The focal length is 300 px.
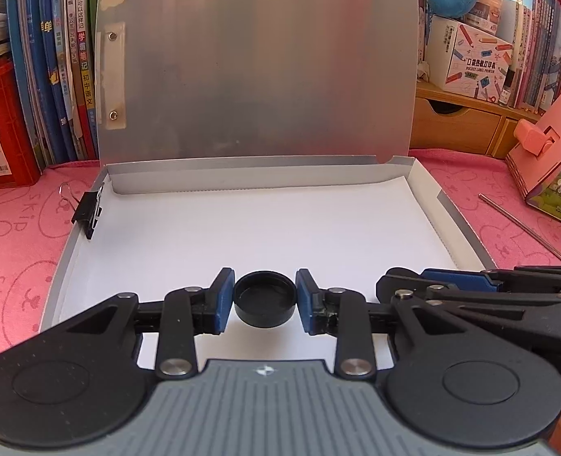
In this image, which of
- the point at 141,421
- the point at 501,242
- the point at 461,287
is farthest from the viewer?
the point at 501,242

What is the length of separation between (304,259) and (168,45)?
21.6 cm

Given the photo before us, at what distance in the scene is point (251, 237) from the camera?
9.18 inches

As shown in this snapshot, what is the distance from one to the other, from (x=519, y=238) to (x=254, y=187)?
0.304 metres

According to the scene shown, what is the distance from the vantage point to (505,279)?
0.148 m

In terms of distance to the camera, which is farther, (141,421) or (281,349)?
(281,349)

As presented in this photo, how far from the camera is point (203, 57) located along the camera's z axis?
0.766 ft

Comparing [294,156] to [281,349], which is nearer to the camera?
[281,349]

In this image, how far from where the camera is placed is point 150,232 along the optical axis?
222 mm

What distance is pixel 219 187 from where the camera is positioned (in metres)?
0.266

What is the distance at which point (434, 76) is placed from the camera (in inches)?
13.05

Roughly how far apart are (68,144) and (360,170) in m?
0.306

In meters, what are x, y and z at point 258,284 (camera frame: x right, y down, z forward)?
(-0.011, 0.030, 0.160)

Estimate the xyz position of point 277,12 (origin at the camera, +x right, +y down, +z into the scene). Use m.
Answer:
(-0.001, -0.192, 0.224)

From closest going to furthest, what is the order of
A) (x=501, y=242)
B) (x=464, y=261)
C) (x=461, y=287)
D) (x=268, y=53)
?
(x=461, y=287), (x=464, y=261), (x=268, y=53), (x=501, y=242)

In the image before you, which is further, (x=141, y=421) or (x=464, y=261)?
(x=464, y=261)

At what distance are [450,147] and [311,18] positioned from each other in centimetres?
26.0

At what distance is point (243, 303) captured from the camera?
14.8 cm

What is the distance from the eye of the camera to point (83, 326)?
7.3cm

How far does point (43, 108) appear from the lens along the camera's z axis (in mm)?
223

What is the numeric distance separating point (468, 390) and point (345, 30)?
0.292 meters

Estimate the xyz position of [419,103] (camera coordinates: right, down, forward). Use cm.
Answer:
(16.9, -14.6, 32.0)

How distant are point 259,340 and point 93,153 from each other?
263mm
